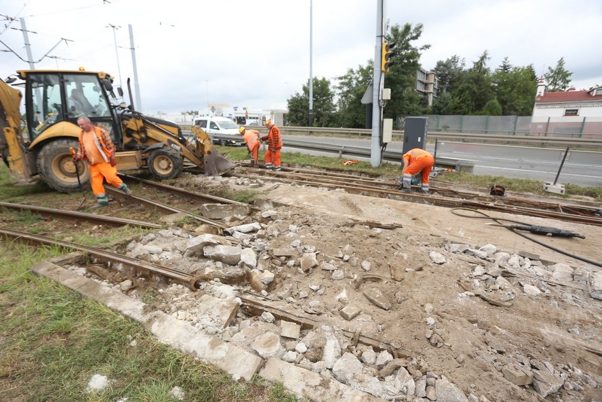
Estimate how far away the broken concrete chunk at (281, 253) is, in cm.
439.5
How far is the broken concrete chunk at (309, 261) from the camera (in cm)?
412.5
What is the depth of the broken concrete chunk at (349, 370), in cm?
252.0
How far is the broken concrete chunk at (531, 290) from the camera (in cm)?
352.1
